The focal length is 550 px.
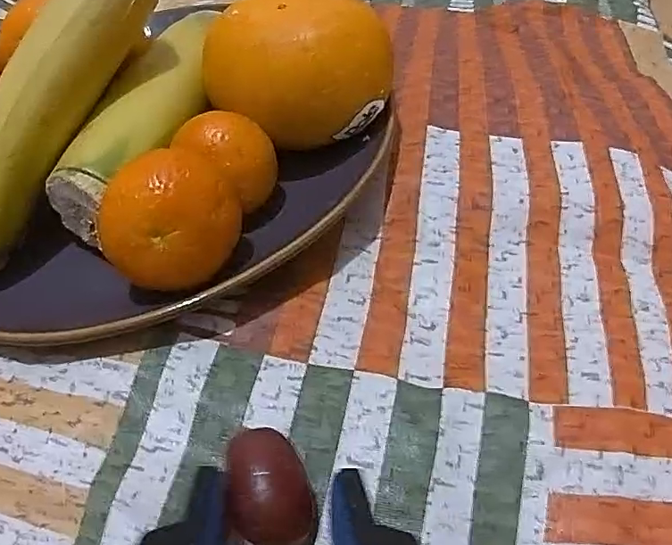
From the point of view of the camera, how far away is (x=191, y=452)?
12.5 centimetres

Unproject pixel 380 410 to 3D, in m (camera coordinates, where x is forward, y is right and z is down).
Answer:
(0.135, 0.012, 0.034)

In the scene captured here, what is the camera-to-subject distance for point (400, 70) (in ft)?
0.802

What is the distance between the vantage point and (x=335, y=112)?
6.47 inches

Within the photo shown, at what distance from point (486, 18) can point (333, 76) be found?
21.1 cm

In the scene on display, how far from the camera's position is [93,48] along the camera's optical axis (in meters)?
0.149

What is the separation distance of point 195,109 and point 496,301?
0.116 meters

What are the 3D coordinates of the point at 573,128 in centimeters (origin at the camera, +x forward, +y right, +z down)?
(20.3, 9.6, -6.0)

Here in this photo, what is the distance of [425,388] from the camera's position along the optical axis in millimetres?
141

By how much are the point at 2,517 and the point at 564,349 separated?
15.9cm

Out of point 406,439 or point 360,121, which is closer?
point 406,439

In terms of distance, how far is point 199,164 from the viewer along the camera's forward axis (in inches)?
5.33

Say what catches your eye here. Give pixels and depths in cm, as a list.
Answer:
- dark plate (38,296): 15.3 cm
- oranges (297,61): 15.7 cm

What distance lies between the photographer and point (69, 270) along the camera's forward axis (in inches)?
6.47

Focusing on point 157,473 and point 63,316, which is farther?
point 63,316

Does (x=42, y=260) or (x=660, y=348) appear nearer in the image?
(x=660, y=348)

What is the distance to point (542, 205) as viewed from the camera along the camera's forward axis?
0.176 m

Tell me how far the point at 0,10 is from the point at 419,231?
381 millimetres
